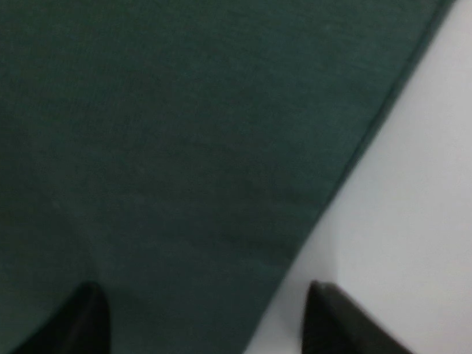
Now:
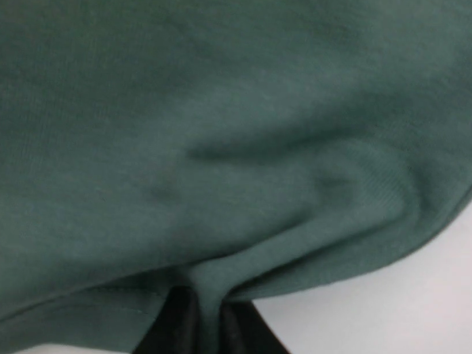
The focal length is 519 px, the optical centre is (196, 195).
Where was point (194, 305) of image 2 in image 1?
on the gripper
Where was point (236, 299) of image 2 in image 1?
on the gripper
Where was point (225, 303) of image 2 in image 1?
on the gripper
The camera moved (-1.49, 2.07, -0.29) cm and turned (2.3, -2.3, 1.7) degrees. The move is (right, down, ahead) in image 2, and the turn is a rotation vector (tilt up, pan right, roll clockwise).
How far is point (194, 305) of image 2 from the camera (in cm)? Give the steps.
In image 1: it moves with the camera, so can't triangulate
Depth ≈ 10.4 cm
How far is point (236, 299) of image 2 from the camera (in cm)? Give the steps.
In image 1: it moves with the camera, so can't triangulate
Depth ≈ 10.7 cm
